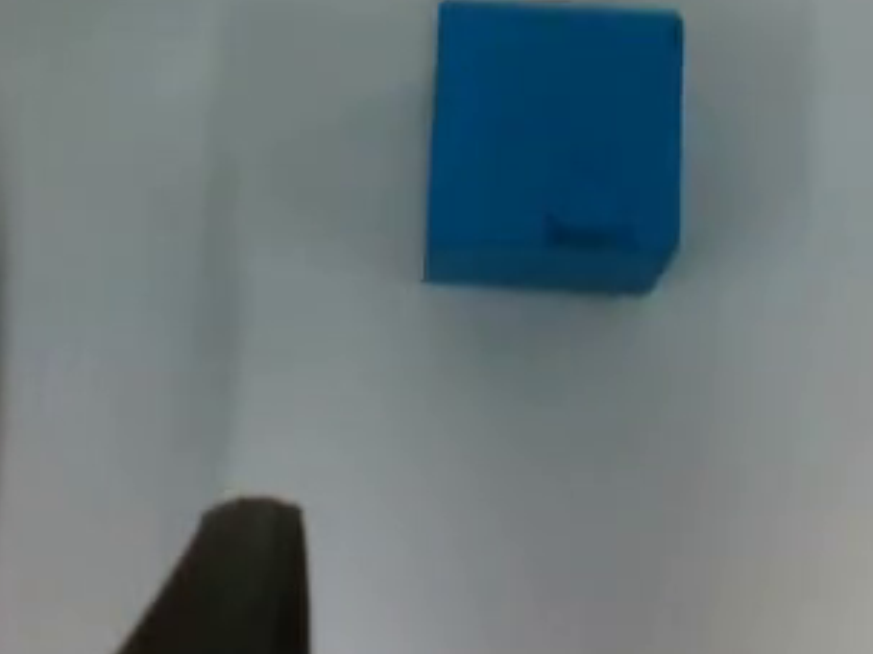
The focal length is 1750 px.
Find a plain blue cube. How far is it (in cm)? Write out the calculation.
Position in the image: (554, 122)
Endpoints: (549, 290), (563, 8)
Apparent span = sqrt((563 - 549)^2 + (290 - 8)^2) = 282 px
Actual span ≈ 6.1 cm
Distance = focal length * actual span / apparent span = 1750 * 6.1 / 282 = 37.9 cm
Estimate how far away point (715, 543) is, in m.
0.370
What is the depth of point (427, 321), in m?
0.384
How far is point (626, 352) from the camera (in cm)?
38.1
